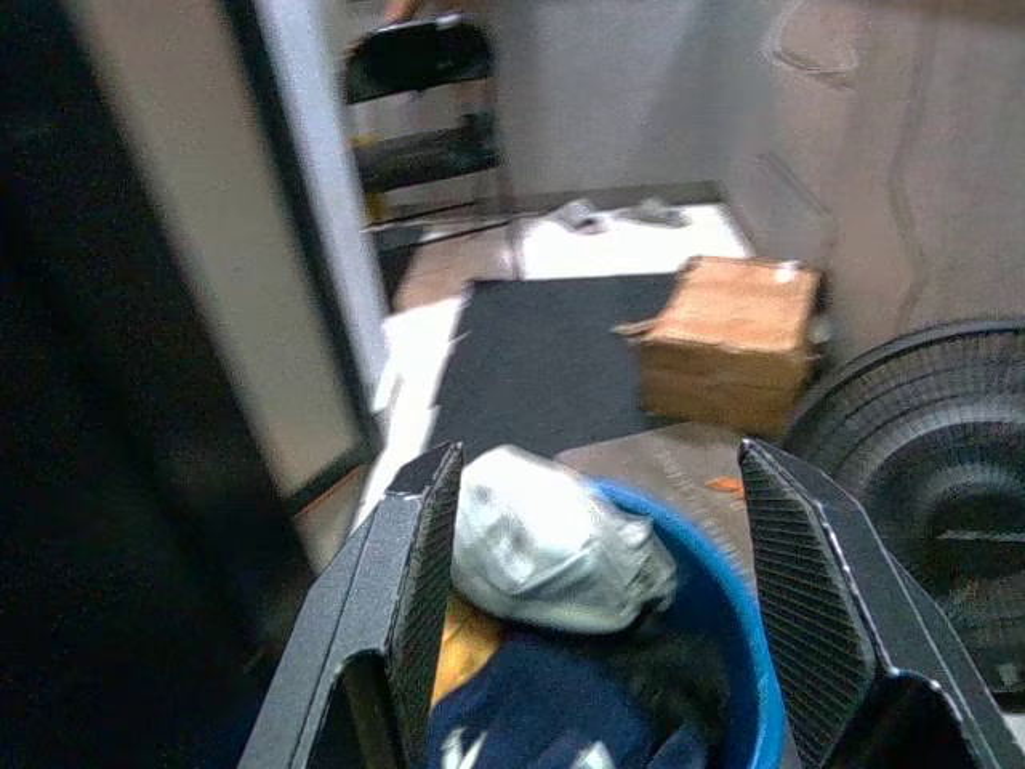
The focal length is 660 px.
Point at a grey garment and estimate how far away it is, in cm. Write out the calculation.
Location: (553, 547)
Edge pixels: (549, 627), (581, 475)
Apparent span = sqrt((581 - 549)^2 + (627 - 475)^2) = 155 px
True span: about 12.2 cm
Distance = focal length * true span / apparent span = 660 * 12.2 / 155 = 51.9 cm
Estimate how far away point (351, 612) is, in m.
0.072
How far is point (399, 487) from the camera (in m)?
0.093
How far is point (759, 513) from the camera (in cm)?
10.0
